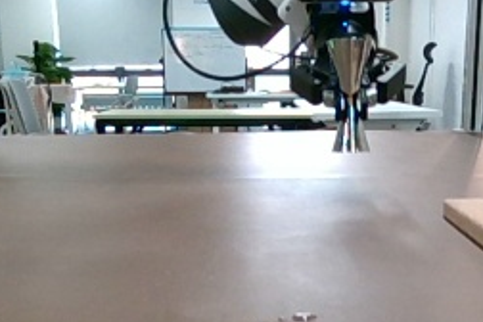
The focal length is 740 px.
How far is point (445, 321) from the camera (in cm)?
41.4
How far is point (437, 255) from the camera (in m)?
0.56
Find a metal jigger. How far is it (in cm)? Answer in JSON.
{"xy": [351, 50], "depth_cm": 76.6}
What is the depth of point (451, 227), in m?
0.67
